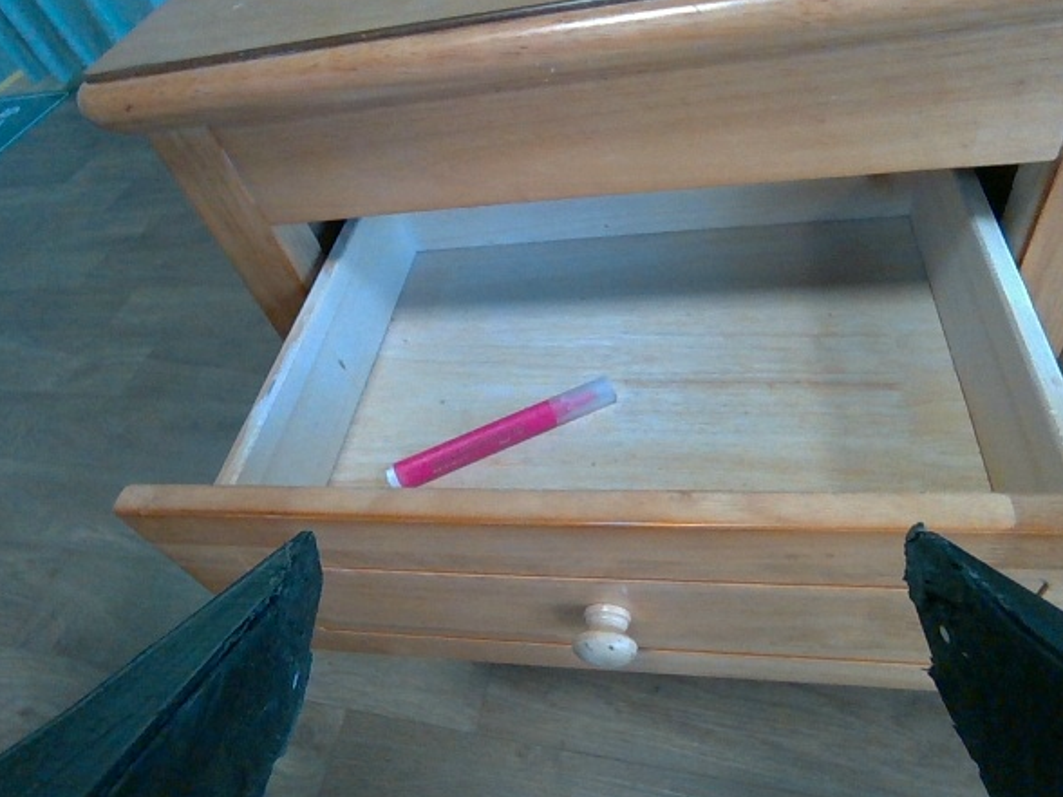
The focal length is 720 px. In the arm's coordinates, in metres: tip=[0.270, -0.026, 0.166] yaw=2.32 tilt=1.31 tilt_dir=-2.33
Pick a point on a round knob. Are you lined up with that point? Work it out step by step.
Round knob: pixel (604, 631)
Where the gripper would land if lowered straight down: below the image
Error right in the image ≈ -0.021 m
Error up in the image ≈ 0.073 m
Image right, in the arm's axes = (cos(yaw), sin(yaw)) = (cos(2.32), sin(2.32)) = (-0.681, 0.732)
Image up, in the arm's axes = (-sin(yaw), cos(yaw)) = (-0.732, -0.681)
Move = error right × image right + error up × image up = -0.021 × (-0.681, 0.732) + 0.073 × (-0.732, -0.681) = (-0.039, -0.065) m
New position = tip + move = (0.270, -0.026) + (-0.039, -0.065) = (0.231, -0.091) m
Length of the move = √((-0.039)² + (-0.065)²) = 0.076 m
Lined up (within 0.02 m)? 0.076 ≥ 0.02, so no
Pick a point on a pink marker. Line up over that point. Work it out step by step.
Pink marker: pixel (503, 432)
Where the gripper would land if lowered straight down: below the image
Error right in the image ≈ -0.074 m
Error up in the image ≈ 0.204 m
Image right, in the arm's axes = (cos(yaw), sin(yaw)) = (cos(2.32), sin(2.32)) = (-0.681, 0.732)
Image up, in the arm's axes = (-sin(yaw), cos(yaw)) = (-0.732, -0.681)
Move = error right × image right + error up × image up = -0.074 × (-0.681, 0.732) + 0.204 × (-0.732, -0.681) = (-0.099, -0.193) m
New position = tip + move = (0.270, -0.026) + (-0.099, -0.193) = (0.171, -0.219) m
Length of the move = √((-0.099)² + (-0.193)²) = 0.217 m
Already lined up (within 0.02 m)? 0.217 ≥ 0.02, so no
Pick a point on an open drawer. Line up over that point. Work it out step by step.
Open drawer: pixel (725, 510)
Where the gripper would land if lowered straight down: below the image
Error right in the image ≈ 0.027 m
Error up in the image ≈ 0.079 m
Image right, in the arm's axes = (cos(yaw), sin(yaw)) = (cos(2.32), sin(2.32)) = (-0.681, 0.732)
Image up, in the arm's axes = (-sin(yaw), cos(yaw)) = (-0.732, -0.681)
Move = error right × image right + error up × image up = 0.027 × (-0.681, 0.732) + 0.079 × (-0.732, -0.681) = (-0.076, -0.034) m
New position = tip + move = (0.270, -0.026) + (-0.076, -0.034) = (0.194, -0.060) m
Length of the move = √((-0.076)² + (-0.034)²) = 0.083 m
Already lined up (within 0.02 m)? 0.083 ≥ 0.02, so no
